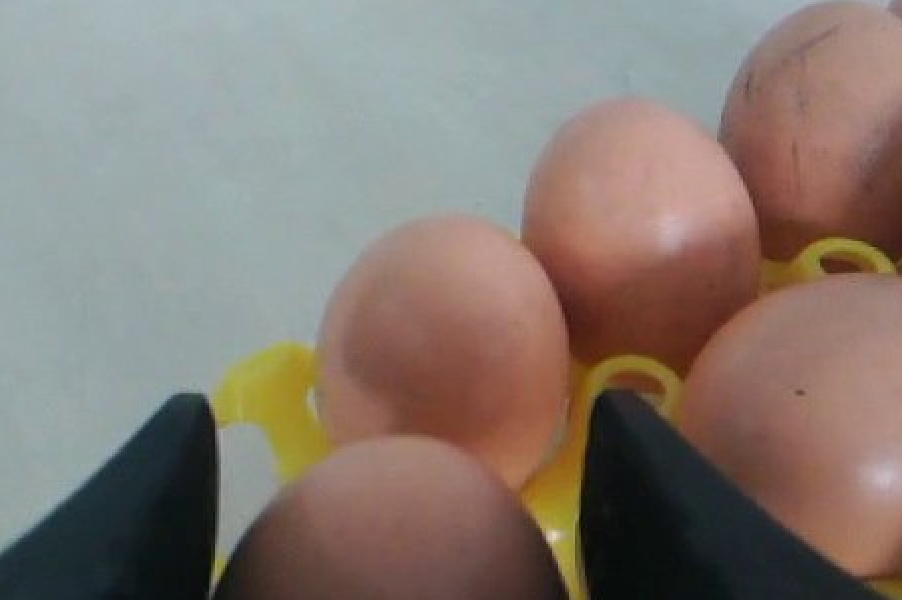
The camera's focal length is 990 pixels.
1. If the jaws kept going straight ahead, would they pass within 20 millimetres of the orange-brown egg at (440, 338)?
Yes.
2. How much space is there between your fingertips and the brown egg at (392, 590)? Answer in a sentence.
Measured at the fingertips, my distance to the brown egg at (392, 590) is 30 millimetres.
